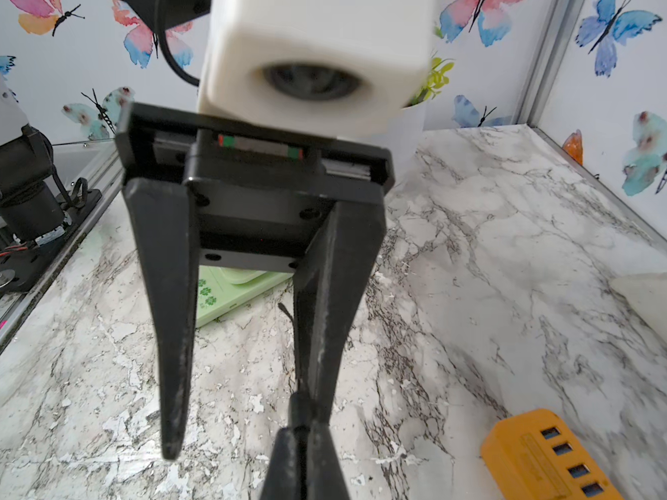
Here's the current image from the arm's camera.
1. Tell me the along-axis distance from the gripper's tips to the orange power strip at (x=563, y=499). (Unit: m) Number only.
0.055
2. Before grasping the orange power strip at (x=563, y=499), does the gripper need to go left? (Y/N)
N.
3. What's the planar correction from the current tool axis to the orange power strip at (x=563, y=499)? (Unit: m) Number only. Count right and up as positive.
0.157, -0.119
